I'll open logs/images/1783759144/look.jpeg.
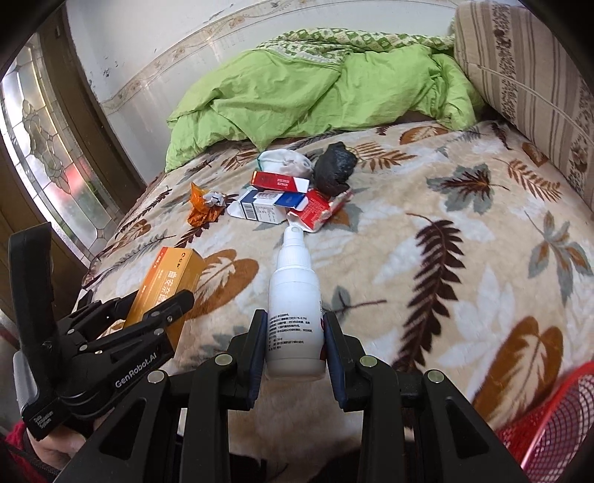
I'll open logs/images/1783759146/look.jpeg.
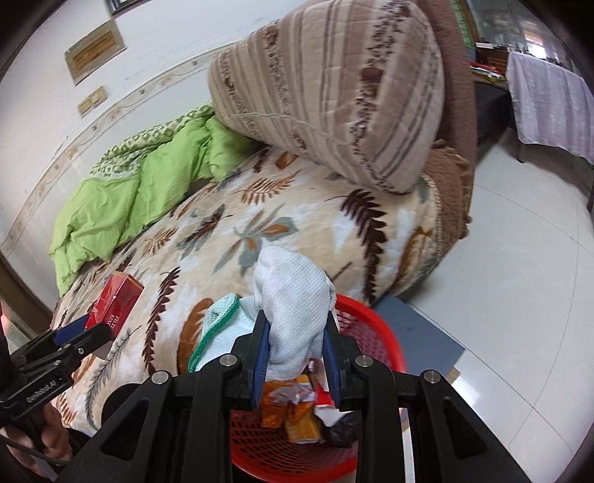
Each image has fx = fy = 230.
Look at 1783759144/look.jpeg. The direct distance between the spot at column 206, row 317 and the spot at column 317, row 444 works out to 18 centimetres.
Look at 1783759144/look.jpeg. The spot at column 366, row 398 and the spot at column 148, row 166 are 142 centimetres apart.
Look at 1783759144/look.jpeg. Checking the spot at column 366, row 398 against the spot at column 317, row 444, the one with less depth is the spot at column 366, row 398.
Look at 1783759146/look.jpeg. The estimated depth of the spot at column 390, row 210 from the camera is 33 centimetres.
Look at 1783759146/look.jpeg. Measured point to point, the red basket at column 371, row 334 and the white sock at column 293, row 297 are 15 centimetres apart.
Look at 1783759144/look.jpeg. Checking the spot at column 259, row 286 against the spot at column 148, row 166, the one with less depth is the spot at column 259, row 286.
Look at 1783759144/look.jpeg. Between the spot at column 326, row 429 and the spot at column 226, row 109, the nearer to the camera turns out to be the spot at column 326, row 429.
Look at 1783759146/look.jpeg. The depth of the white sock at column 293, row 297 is 11 centimetres.
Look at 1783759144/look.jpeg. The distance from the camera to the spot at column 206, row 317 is 24 centimetres.
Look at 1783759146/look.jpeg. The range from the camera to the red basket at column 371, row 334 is 21 centimetres.
